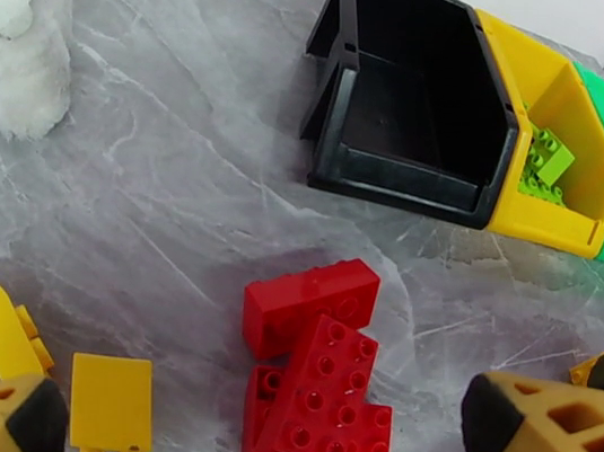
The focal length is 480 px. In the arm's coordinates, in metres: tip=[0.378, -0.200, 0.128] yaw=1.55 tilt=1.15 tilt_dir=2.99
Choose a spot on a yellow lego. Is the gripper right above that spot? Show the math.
Yellow lego: pixel (112, 387)
Where the gripper would land: (192, 442)
Gap right in the picture: about -0.037 m
Gap up in the picture: about 0.017 m
Picture right, in the arm's axes = (cos(yaw), sin(yaw)) = (cos(1.55), sin(1.55)) = (0.021, 1.000)
Picture up, in the arm's axes = (-sin(yaw), cos(yaw)) = (-1.000, 0.021)
Move = gap right * picture right + gap up * picture up = -0.037 * (0.021, 1.000) + 0.017 * (-1.000, 0.021) = (-0.018, -0.037) m
New position = tip + move = (0.378, -0.200) + (-0.018, -0.037) = (0.360, -0.237) m
Distance to move = sqrt((-0.018)^2 + (-0.037)^2) = 0.041 m
Lined up (within 0.02 m)? 0.041 >= 0.02, so no
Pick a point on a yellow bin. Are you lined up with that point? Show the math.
Yellow bin: pixel (541, 80)
Where the gripper would land: (192, 442)
Gap right in the picture: about 0.281 m
Gap up in the picture: about 0.277 m
Picture right, in the arm's axes = (cos(yaw), sin(yaw)) = (cos(1.55), sin(1.55)) = (0.021, 1.000)
Picture up, in the arm's axes = (-sin(yaw), cos(yaw)) = (-1.000, 0.021)
Move = gap right * picture right + gap up * picture up = 0.281 * (0.021, 1.000) + 0.277 * (-1.000, 0.021) = (-0.271, 0.287) m
New position = tip + move = (0.378, -0.200) + (-0.271, 0.287) = (0.107, 0.087) m
Distance to move = sqrt((-0.271)^2 + 0.287^2) = 0.395 m
Lined up (within 0.02 m)? 0.395 >= 0.02, so no
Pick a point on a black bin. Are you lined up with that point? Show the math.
Black bin: pixel (410, 123)
Where the gripper would land: (192, 442)
Gap right in the picture: about 0.145 m
Gap up in the picture: about 0.224 m
Picture right, in the arm's axes = (cos(yaw), sin(yaw)) = (cos(1.55), sin(1.55)) = (0.021, 1.000)
Picture up, in the arm's axes = (-sin(yaw), cos(yaw)) = (-1.000, 0.021)
Move = gap right * picture right + gap up * picture up = 0.145 * (0.021, 1.000) + 0.224 * (-1.000, 0.021) = (-0.221, 0.150) m
New position = tip + move = (0.378, -0.200) + (-0.221, 0.150) = (0.157, -0.050) m
Distance to move = sqrt((-0.221)^2 + 0.150^2) = 0.267 m
Lined up (within 0.02 m)? 0.267 >= 0.02, so no
